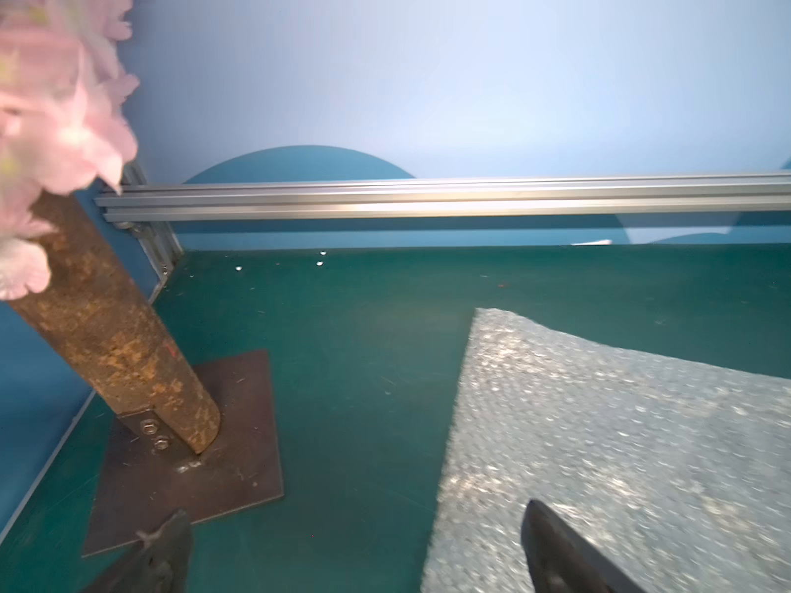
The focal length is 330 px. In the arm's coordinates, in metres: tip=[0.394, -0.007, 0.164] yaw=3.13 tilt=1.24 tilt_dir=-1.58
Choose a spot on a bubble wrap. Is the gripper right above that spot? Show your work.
Bubble wrap: at (679, 458)
Spot straight below the gripper: (365, 576)
Offset right in the picture ~ 0.231 m
Offset up in the picture ~ 0.062 m
Picture right, in the arm's axes = (cos(yaw), sin(yaw)) = (cos(3.13), sin(3.13)) = (-1.000, 0.012)
Picture up, in the arm's axes = (-sin(yaw), cos(yaw)) = (-0.012, -1.000)
Move = offset right * picture right + offset up * picture up = 0.231 * (-1.000, 0.012) + 0.062 * (-0.012, -1.000) = (-0.232, -0.059) m
Goal = tip + move = (0.394, -0.007) + (-0.232, -0.059) = (0.162, -0.066) m
Distance to move = sqrt((-0.232)**2 + (-0.059)**2) = 0.239 m
Lined up (within 0.02 m)? 0.239 >= 0.02, so no
